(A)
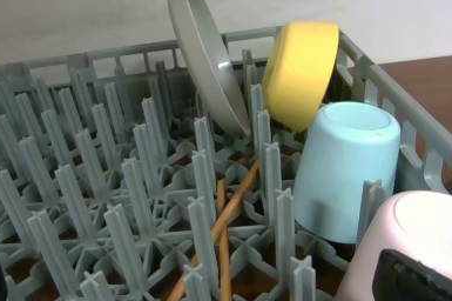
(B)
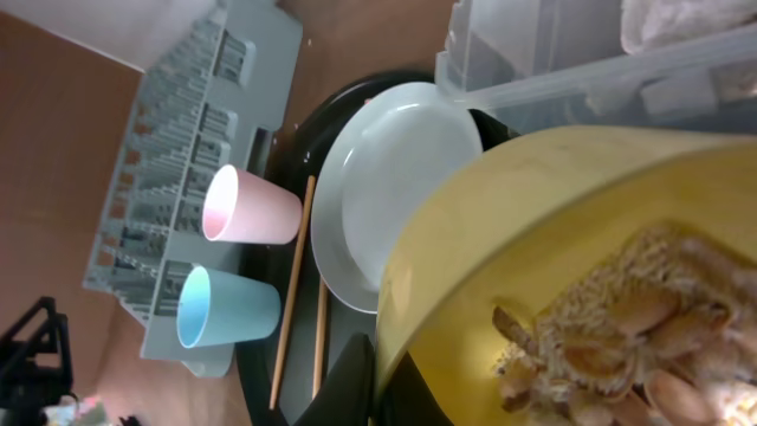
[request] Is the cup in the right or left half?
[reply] left
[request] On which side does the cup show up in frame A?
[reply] right
